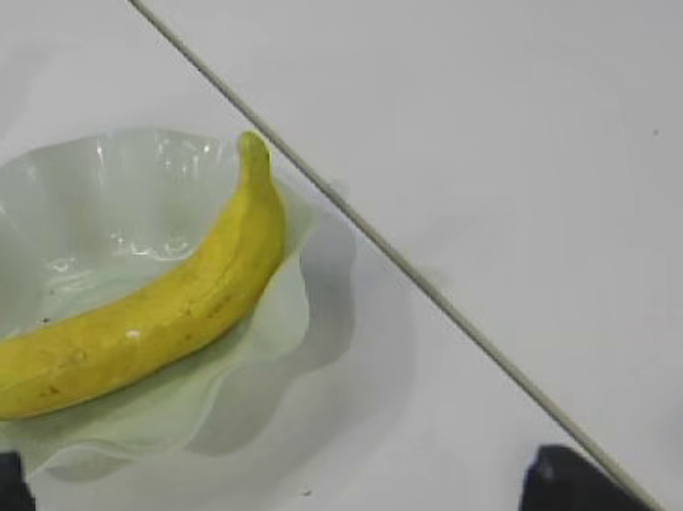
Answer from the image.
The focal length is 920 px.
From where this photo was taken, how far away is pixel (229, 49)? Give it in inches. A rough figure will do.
26 in.
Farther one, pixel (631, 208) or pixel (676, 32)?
Pixel (676, 32).
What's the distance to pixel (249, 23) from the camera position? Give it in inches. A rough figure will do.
27 in.
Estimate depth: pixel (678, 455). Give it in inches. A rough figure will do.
16 in.
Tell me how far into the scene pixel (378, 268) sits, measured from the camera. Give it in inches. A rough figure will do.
20 in.
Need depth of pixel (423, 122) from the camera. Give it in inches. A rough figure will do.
23 in.
